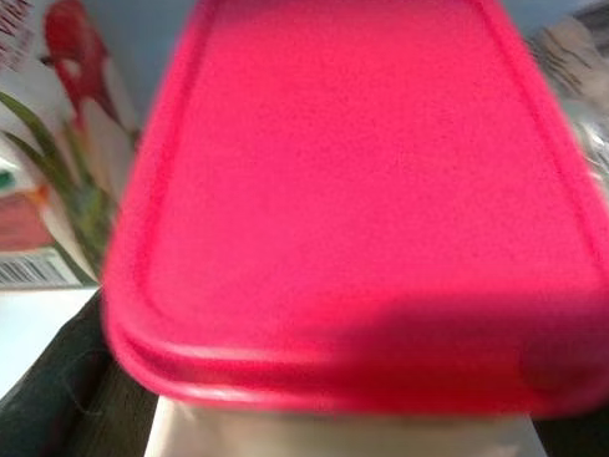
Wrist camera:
the pink-lidded container seen at (363, 179) distance to camera - 0.069 metres
estimated depth of the spot at (123, 443) - 0.072 metres
viewer distance to the spot at (101, 196) - 0.133 metres
range to the spot at (178, 113) - 0.076 metres
depth of the spot at (264, 235) - 0.063 metres
the spot at (293, 167) z-depth - 0.070 metres
